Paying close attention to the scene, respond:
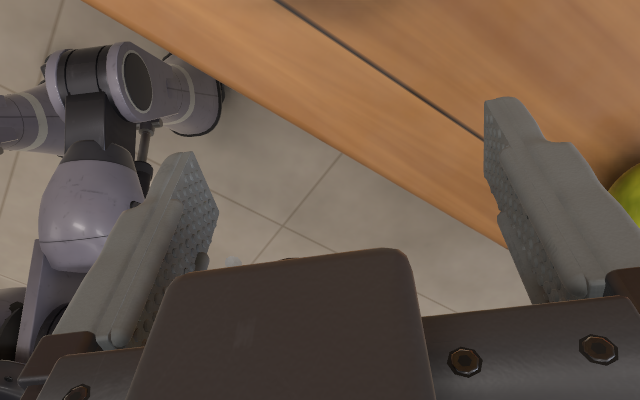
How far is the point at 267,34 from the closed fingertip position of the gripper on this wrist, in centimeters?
18.6

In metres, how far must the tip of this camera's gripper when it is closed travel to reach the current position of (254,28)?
0.188

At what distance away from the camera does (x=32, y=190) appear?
1.284 metres

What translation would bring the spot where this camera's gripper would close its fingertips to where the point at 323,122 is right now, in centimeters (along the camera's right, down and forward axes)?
(-0.4, -4.6, 19.2)

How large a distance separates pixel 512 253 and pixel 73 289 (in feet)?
1.998

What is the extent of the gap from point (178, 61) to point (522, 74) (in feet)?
2.339

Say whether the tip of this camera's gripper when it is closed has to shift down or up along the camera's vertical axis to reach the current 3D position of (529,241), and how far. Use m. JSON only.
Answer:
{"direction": "down", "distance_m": 0.023}

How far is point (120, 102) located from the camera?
0.600 m

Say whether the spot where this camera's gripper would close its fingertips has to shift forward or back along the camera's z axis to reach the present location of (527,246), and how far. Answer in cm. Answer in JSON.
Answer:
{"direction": "back", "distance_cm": 4.1}

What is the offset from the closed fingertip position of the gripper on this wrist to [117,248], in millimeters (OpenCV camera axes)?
(-59, 26, -38)

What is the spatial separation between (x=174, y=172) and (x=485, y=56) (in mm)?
250

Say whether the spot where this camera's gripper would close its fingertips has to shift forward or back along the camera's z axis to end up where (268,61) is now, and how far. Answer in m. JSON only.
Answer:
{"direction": "forward", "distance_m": 0.164}

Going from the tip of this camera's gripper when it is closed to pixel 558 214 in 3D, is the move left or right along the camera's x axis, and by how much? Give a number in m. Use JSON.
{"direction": "right", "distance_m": 0.044}

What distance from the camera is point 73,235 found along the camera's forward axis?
0.530 m

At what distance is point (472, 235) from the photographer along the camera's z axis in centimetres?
134.8

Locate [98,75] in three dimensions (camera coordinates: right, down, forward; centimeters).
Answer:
(-28.4, -16.0, 59.3)

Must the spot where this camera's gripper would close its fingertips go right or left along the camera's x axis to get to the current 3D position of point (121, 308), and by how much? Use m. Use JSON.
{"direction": "left", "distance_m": 0.051}

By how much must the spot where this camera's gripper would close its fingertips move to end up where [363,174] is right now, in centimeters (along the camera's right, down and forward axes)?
(10.9, -5.4, 106.8)

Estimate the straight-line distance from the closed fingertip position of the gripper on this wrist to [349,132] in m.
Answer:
0.202

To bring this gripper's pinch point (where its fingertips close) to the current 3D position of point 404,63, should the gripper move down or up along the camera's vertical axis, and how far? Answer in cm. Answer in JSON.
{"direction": "up", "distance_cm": 8.1}
